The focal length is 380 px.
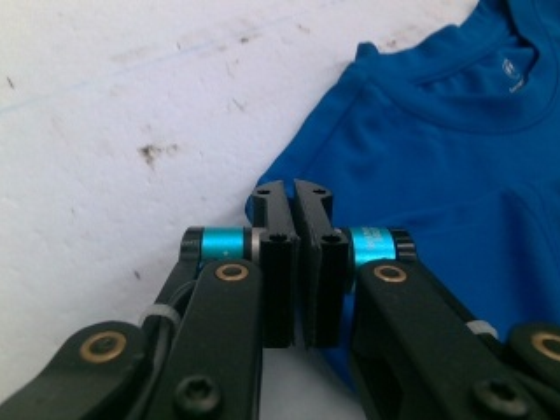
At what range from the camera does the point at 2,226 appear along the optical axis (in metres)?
0.10

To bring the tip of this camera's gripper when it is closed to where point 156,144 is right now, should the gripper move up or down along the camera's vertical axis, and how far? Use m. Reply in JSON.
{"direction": "up", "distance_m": 0.025}

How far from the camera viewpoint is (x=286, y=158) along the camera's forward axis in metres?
0.14

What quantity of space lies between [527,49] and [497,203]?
0.11 m

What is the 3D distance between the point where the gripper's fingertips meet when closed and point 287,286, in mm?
32

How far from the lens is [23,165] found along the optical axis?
0.12m

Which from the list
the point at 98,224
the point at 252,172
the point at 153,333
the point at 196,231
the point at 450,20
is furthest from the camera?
the point at 450,20

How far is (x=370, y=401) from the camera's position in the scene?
73mm

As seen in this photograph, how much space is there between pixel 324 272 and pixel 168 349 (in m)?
0.04

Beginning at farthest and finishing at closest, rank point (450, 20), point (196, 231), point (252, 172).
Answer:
point (450, 20), point (252, 172), point (196, 231)

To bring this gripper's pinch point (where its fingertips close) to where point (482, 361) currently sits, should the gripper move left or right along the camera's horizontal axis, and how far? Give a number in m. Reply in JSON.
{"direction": "right", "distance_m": 0.025}

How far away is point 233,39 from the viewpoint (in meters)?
0.17

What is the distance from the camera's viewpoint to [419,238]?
132 mm

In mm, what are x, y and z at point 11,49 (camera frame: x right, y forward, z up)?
(-103, 138, 62)

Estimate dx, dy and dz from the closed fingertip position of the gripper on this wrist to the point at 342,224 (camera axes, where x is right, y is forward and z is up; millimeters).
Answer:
(16, 2, -2)

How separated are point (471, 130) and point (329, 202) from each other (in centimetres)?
9.7

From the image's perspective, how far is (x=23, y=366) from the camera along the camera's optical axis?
8.8 cm

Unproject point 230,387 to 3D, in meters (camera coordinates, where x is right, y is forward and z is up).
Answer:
(-0.006, 0.048, -0.023)

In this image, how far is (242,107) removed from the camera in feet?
0.49

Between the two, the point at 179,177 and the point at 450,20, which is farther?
the point at 450,20

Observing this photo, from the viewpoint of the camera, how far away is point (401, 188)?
142mm

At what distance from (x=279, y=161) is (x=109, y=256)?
65 mm

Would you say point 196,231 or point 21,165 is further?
point 21,165

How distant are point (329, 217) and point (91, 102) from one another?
97 mm

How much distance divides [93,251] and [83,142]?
0.04m

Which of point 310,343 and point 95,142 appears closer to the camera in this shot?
point 310,343

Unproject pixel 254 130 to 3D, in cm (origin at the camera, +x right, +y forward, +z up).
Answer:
(-1.0, 14.4, 3.0)
